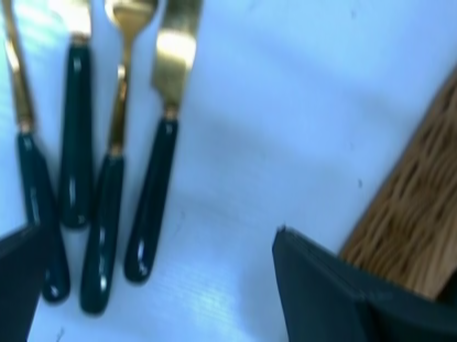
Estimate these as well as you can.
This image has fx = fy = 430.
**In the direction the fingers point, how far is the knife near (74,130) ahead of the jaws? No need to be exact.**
5 centimetres

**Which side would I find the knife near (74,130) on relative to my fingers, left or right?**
left

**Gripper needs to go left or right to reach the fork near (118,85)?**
left

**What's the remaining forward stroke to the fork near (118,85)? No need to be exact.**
7 centimetres

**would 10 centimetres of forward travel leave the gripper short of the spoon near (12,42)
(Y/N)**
N

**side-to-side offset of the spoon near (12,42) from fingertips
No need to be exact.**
6 centimetres to the left

